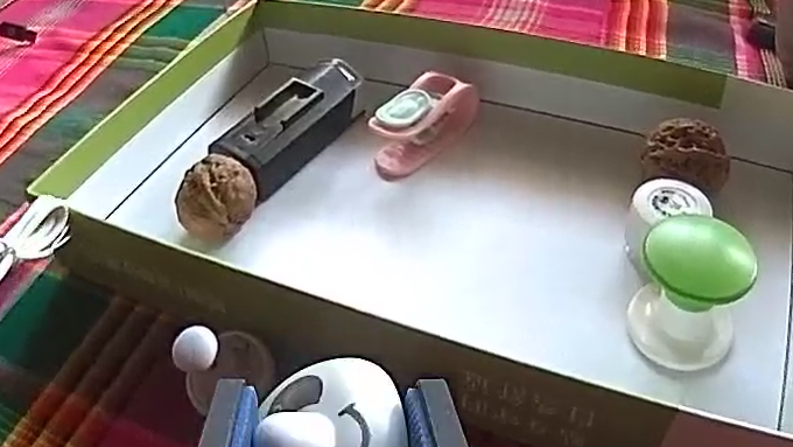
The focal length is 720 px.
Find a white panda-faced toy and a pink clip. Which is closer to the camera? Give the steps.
White panda-faced toy: pixel (330, 435), depth ≈ 10.9 cm
Pink clip: pixel (434, 109), depth ≈ 25.5 cm
Compare the depths: 10.9 < 25.5
Closer to the camera: white panda-faced toy
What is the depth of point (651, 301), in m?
0.20
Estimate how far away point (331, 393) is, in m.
0.12
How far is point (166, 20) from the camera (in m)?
0.39
